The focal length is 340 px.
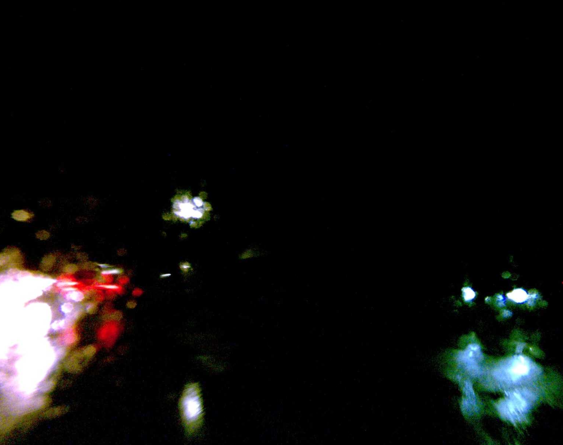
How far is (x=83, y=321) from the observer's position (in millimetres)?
16420

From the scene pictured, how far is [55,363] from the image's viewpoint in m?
7.13

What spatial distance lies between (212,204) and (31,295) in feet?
108

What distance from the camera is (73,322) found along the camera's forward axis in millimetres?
16296

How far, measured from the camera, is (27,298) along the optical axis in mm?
19759

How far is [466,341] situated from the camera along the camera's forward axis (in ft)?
23.5

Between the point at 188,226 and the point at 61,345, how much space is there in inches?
1889

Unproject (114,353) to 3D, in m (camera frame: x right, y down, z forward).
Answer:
(-3.49, 2.88, 7.70)

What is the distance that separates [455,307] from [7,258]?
83.4 m

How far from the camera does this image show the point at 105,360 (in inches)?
285

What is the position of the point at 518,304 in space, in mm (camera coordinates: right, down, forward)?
(6862, 2296, 8372)

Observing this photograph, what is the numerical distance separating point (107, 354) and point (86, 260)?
1416 inches

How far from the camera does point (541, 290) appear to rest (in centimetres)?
872

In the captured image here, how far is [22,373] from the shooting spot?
6327mm

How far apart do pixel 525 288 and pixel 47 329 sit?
14.9m

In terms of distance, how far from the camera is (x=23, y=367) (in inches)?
270

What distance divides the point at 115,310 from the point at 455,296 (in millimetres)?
17737

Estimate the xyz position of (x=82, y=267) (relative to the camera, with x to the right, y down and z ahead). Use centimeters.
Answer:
(-1997, 520, 3935)
